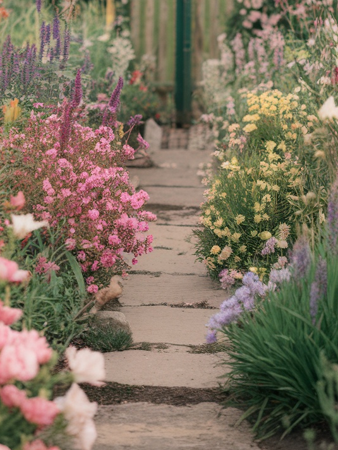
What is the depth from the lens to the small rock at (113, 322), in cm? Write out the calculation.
Edges: (93, 320), (131, 330)
Real size across the view ≈ 15.9 cm
Size in the image = √((131 − 93)² + (330 − 320)²) = 39 px
Focal length ≈ 840 px
Depth = focal length × real size / size in the image = 840 × 15.9 / 39 = 342.5 cm
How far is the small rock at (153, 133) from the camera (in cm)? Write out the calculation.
Edges: (153, 119), (149, 153)
Real size across the view ≈ 32.7 cm
Size in the image = √((153 − 149)² + (153 − 119)²) = 34 px
Depth = focal length × real size / size in the image = 840 × 32.7 / 34 = 807.9 cm
